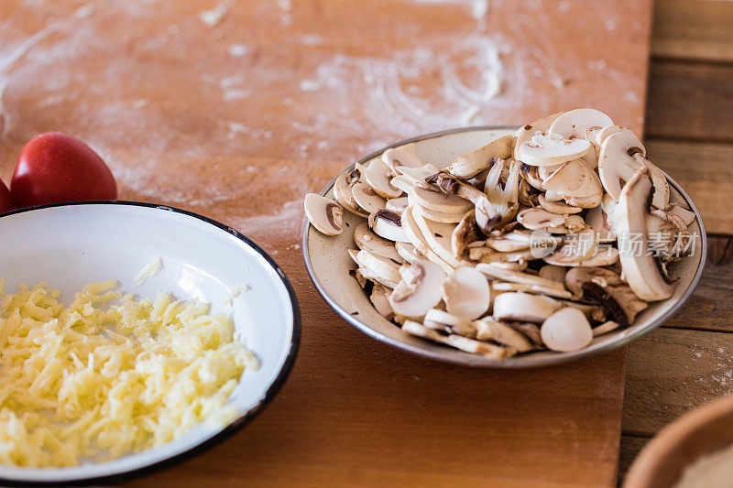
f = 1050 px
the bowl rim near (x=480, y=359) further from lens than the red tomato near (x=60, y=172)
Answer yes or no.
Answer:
no
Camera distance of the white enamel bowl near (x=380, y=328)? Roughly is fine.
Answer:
From the look of it, the white enamel bowl near (x=380, y=328) is 23 inches from the camera.
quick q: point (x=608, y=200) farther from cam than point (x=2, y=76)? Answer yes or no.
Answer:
no
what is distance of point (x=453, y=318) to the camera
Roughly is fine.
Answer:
The scene depth at point (x=453, y=318) is 22 inches.
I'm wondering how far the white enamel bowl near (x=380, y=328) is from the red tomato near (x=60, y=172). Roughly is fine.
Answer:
The red tomato near (x=60, y=172) and the white enamel bowl near (x=380, y=328) sit about 11 inches from each other.
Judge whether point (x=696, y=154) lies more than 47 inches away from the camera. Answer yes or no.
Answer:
no
